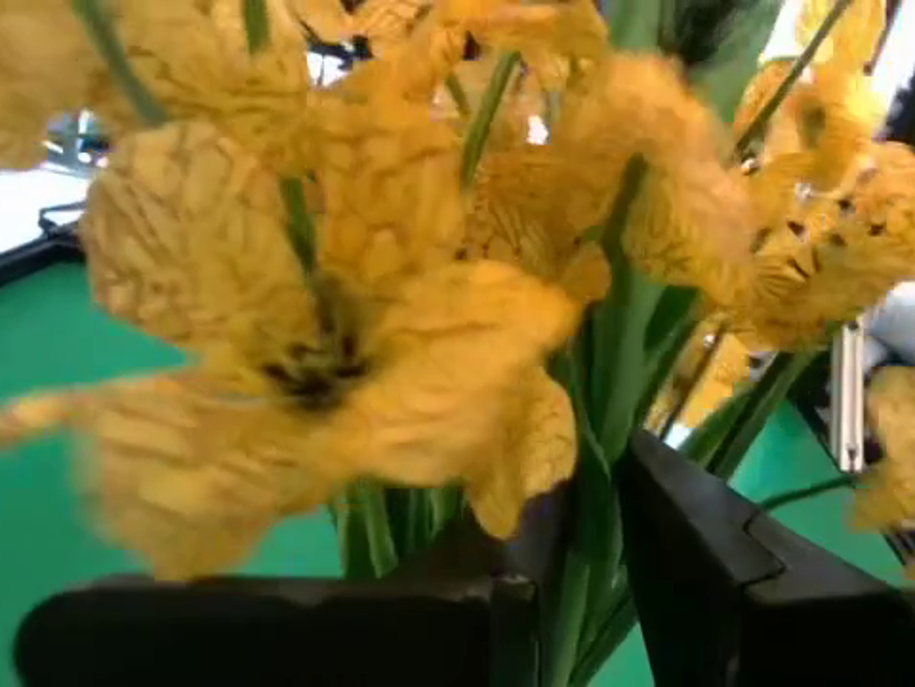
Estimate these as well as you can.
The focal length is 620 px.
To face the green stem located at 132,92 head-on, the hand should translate 6 centimetres to the left and 6 centimetres up.
